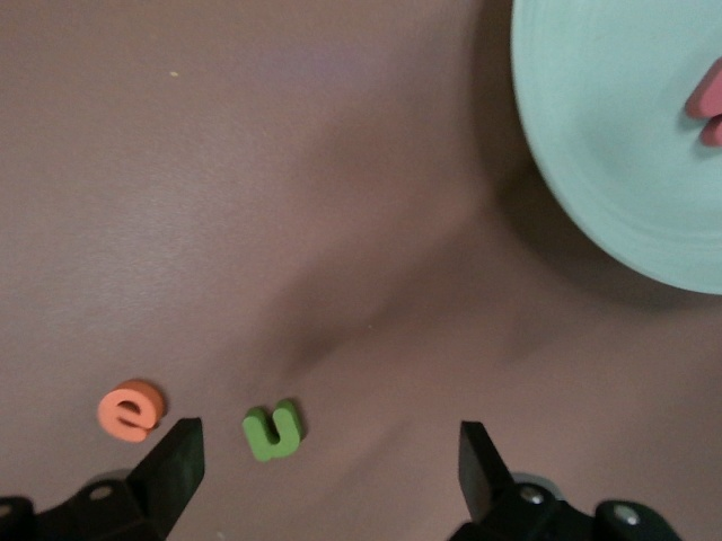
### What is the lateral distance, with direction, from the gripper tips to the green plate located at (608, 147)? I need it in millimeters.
Right 111 millimeters

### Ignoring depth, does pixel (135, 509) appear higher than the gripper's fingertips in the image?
No

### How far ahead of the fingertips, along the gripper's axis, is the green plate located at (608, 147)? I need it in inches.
Roughly 1.0 inches

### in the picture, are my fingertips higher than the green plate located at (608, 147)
No

